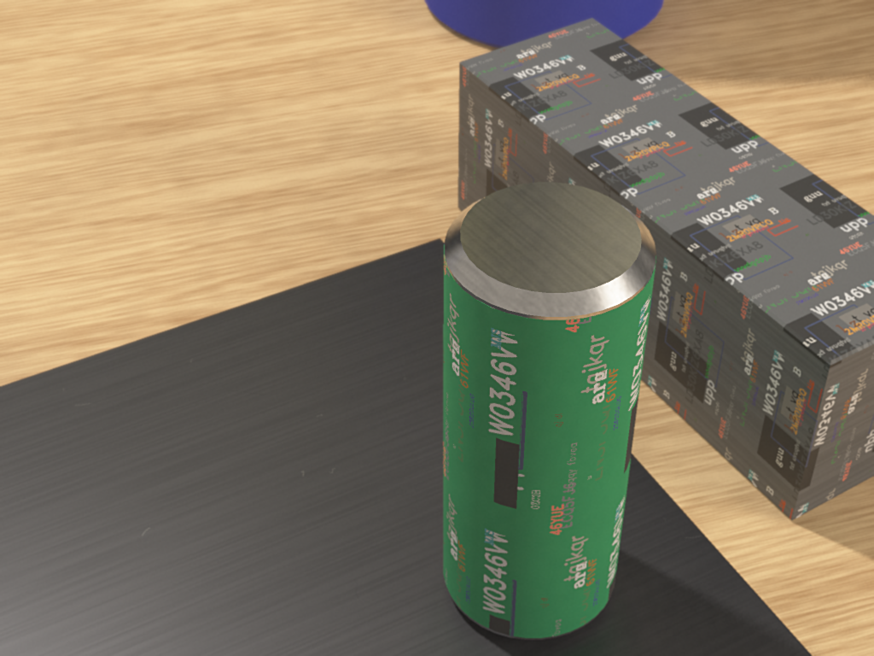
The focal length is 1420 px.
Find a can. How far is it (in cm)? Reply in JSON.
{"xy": [540, 402], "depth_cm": 35.3}
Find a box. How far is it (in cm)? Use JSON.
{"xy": [724, 248], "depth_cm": 45.1}
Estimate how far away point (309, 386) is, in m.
0.505
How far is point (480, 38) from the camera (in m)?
0.679
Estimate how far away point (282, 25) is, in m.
0.698
